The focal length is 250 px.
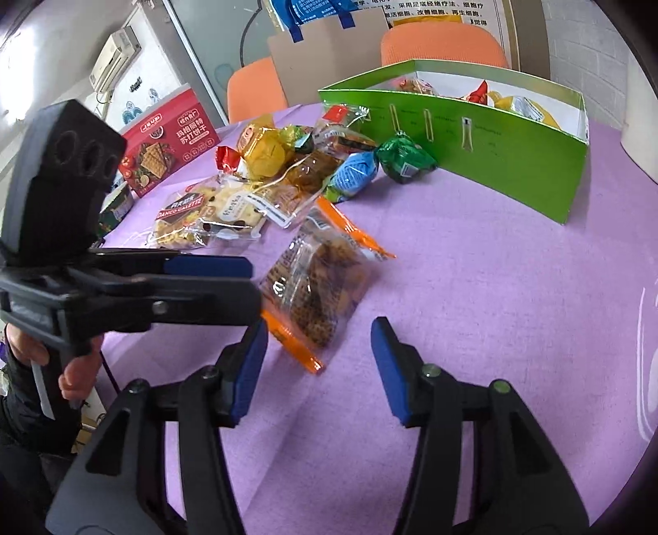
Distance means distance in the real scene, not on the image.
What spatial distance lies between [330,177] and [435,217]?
0.334 feet

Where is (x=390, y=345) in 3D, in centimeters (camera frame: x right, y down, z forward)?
(2.9, 3.4, 9.2)

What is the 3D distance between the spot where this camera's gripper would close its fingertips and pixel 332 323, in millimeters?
8

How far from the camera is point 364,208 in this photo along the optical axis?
0.192m

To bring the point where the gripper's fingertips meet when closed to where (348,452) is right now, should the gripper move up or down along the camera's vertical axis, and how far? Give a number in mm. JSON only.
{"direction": "down", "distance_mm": 53}

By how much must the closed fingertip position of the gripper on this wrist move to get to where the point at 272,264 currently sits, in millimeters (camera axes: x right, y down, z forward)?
(-35, -33, 57)

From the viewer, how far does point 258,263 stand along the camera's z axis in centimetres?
19.2

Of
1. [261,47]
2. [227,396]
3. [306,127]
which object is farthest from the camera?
[261,47]

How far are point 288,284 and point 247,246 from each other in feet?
0.320

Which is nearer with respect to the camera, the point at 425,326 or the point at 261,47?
the point at 425,326

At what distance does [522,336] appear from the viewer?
0.094 m

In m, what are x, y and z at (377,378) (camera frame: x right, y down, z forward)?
(0.030, 0.058, 0.112)

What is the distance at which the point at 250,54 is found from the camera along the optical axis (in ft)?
3.075

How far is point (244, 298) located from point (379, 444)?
0.089 metres

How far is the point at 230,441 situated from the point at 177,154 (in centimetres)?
54.0

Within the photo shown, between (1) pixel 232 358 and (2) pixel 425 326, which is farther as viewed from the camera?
(2) pixel 425 326

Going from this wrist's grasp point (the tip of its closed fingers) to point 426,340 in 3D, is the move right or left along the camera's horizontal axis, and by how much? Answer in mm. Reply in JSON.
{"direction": "right", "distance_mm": 54}

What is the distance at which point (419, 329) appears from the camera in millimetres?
120

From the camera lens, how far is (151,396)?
0.062 m

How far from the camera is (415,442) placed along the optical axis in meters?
0.085

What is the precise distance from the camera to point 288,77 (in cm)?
72.2

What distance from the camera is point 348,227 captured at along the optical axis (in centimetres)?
13.6

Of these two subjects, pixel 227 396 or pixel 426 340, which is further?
pixel 426 340

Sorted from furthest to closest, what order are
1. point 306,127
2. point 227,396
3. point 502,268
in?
point 306,127
point 502,268
point 227,396

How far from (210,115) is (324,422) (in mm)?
1793

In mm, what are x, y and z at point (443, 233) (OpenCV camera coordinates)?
(84, -17, 153)

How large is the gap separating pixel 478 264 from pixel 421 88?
10.23 inches
